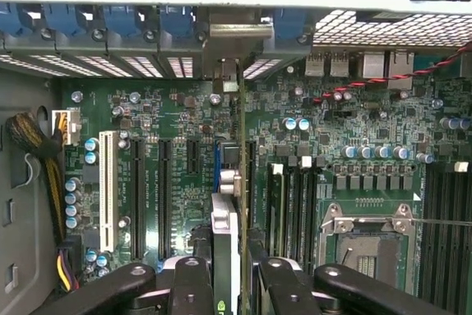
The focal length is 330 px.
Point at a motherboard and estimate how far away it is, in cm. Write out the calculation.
Position in the image: (339, 165)
Edge pixels: (65, 165), (430, 180)
Size in pixels = √((430 − 65)² + (180 − 165)²) = 365 px
Real size ≈ 27.6 cm
Distance = focal length × real size ÷ size in pixels = 330 × 27.6 ÷ 365 = 25.0 cm
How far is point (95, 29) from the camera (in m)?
0.125
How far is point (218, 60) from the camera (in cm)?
14.4
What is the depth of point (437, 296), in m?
0.253
